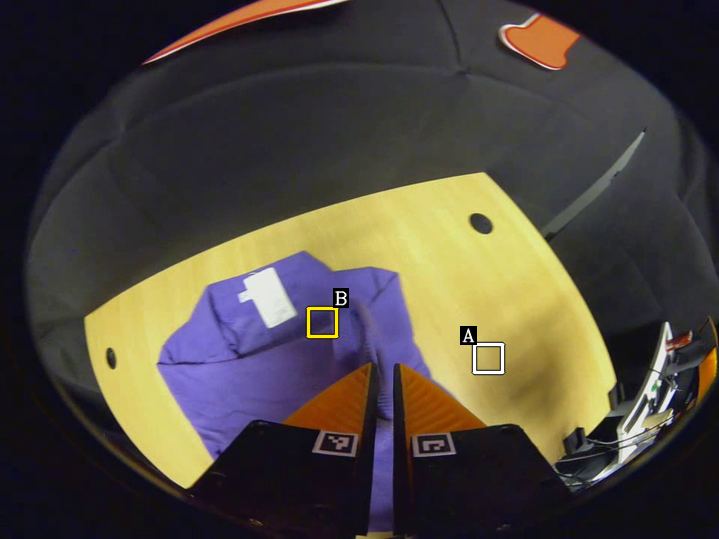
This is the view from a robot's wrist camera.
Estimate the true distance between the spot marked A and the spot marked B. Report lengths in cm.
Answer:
I'd say 26.7 cm.
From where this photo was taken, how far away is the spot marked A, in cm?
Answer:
Looks like 31.3 cm.
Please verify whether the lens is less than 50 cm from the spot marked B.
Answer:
yes
